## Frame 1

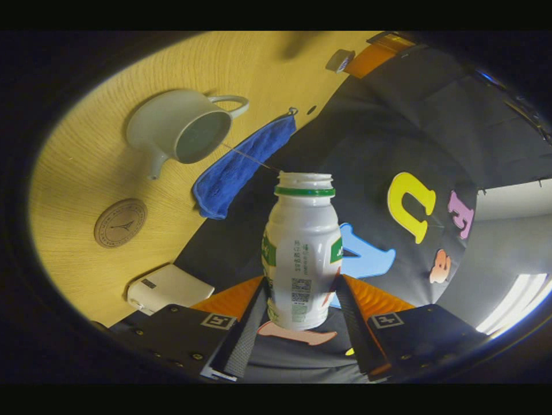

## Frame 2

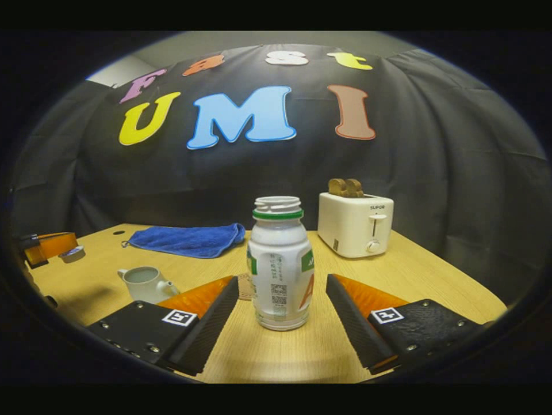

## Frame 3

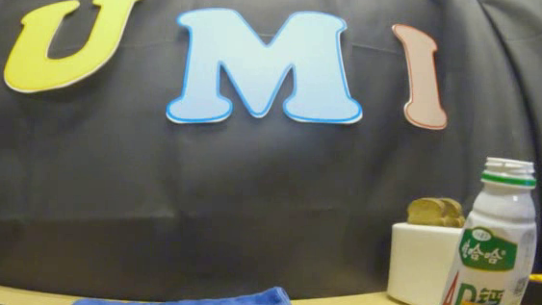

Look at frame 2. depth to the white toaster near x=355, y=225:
35.2 cm.
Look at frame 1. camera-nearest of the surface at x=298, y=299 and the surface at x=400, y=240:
The surface at x=298, y=299.
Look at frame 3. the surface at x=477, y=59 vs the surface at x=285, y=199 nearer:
The surface at x=285, y=199.
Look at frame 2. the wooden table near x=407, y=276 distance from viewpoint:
26.6 cm.
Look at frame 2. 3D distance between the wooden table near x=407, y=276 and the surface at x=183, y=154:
76.6 cm.
